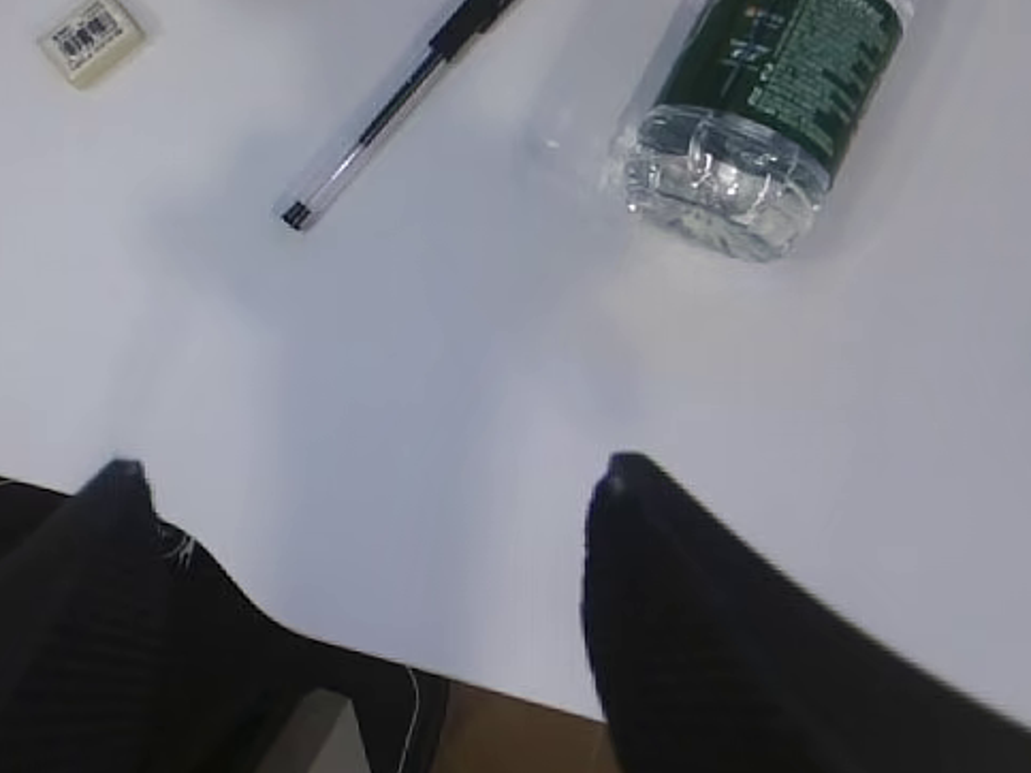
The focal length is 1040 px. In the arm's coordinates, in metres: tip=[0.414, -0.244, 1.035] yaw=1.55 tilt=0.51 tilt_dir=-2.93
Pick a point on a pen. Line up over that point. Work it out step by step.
Pen: pixel (425, 75)
Spot straight below the gripper: (443, 383)
Error right in the picture ~ -0.005 m
Error up in the picture ~ 0.111 m
Picture right, in the arm's axes = (cos(yaw), sin(yaw)) = (cos(1.55), sin(1.55)) = (0.021, 1.000)
Picture up, in the arm's axes = (-sin(yaw), cos(yaw)) = (-1.000, 0.021)
Move = error right * picture right + error up * picture up = -0.005 * (0.021, 1.000) + 0.111 * (-1.000, 0.021) = (-0.111, -0.003) m
New position = tip + move = (0.414, -0.244) + (-0.111, -0.003) = (0.303, -0.247) m
Length of the move = sqrt((-0.111)**2 + (-0.003)**2) = 0.111 m
Lined up before moving (within 0.02 m)? 0.111 >= 0.02, so no
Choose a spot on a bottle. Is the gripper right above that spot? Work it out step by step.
Bottle: pixel (778, 39)
Spot straight below the gripper: (443, 383)
Error right in the picture ~ 0.102 m
Error up in the picture ~ 0.104 m
Picture right, in the arm's axes = (cos(yaw), sin(yaw)) = (cos(1.55), sin(1.55)) = (0.021, 1.000)
Picture up, in the arm's axes = (-sin(yaw), cos(yaw)) = (-1.000, 0.021)
Move = error right * picture right + error up * picture up = 0.102 * (0.021, 1.000) + 0.104 * (-1.000, 0.021) = (-0.102, 0.104) m
New position = tip + move = (0.414, -0.244) + (-0.102, 0.104) = (0.312, -0.140) m
Length of the move = sqrt((-0.102)**2 + 0.104**2) = 0.146 m
Lined up (within 0.02 m)? 0.146 >= 0.02, so no
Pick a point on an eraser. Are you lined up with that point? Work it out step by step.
Eraser: pixel (90, 35)
Spot straight below the gripper: (443, 383)
Error right in the picture ~ -0.129 m
Error up in the picture ~ 0.129 m
Picture right, in the arm's axes = (cos(yaw), sin(yaw)) = (cos(1.55), sin(1.55)) = (0.021, 1.000)
Picture up, in the arm's axes = (-sin(yaw), cos(yaw)) = (-1.000, 0.021)
Move = error right * picture right + error up * picture up = -0.129 * (0.021, 1.000) + 0.129 * (-1.000, 0.021) = (-0.132, -0.126) m
New position = tip + move = (0.414, -0.244) + (-0.132, -0.126) = (0.282, -0.370) m
Length of the move = sqrt((-0.132)**2 + (-0.126)**2) = 0.182 m
Lined up (within 0.02 m)? 0.182 >= 0.02, so no
